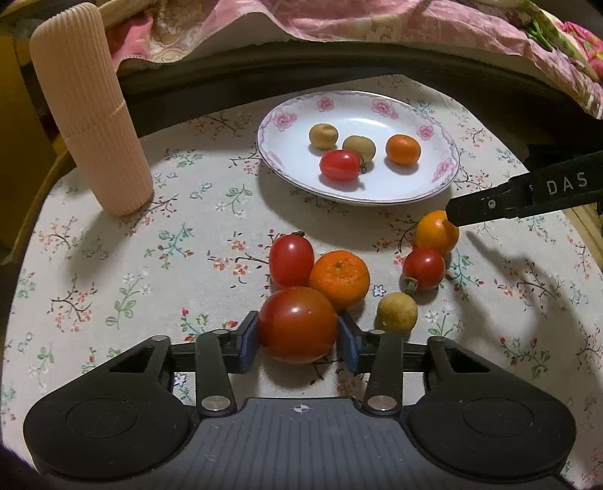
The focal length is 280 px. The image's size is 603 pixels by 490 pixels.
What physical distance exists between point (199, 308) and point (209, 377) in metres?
0.107

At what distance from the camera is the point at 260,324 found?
0.127 m

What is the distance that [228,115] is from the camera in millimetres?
283

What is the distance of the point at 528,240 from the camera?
195 millimetres

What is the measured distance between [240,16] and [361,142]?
164mm

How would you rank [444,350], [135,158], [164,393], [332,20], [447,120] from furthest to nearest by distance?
[447,120], [332,20], [135,158], [444,350], [164,393]

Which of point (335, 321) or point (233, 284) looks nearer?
point (335, 321)

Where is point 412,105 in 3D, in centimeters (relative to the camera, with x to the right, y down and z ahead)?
(14.7, -19.6, 31.2)

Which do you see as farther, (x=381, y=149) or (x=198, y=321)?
(x=381, y=149)

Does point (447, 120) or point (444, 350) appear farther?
point (447, 120)

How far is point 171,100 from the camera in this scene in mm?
249

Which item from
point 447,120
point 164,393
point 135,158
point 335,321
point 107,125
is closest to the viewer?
point 164,393

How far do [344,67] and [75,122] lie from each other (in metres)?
0.285

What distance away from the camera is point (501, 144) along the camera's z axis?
0.279 meters

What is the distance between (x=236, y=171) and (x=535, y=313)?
283mm

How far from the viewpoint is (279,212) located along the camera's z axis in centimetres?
21.6

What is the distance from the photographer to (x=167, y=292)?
6.94 inches

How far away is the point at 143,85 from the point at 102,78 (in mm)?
146

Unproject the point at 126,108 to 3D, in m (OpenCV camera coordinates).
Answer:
(-0.135, -0.112, 0.164)

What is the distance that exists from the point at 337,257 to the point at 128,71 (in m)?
0.297

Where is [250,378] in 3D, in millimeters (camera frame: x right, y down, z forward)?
(-29, 69, 146)

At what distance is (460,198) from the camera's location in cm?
15.4

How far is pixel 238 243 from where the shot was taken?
7.81 inches
